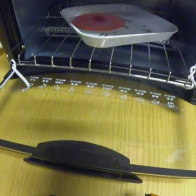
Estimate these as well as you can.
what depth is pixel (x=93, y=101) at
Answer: 23.6 centimeters
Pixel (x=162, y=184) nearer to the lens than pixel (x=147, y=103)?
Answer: Yes
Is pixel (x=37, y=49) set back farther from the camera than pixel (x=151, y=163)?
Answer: Yes
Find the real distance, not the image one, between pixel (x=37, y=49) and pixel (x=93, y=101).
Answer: 13.2 centimeters
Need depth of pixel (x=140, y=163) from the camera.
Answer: 17.6 centimeters
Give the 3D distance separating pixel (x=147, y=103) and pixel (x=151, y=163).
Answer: 9.4 centimeters
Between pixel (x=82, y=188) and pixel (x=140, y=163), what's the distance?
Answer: 6.8 centimeters
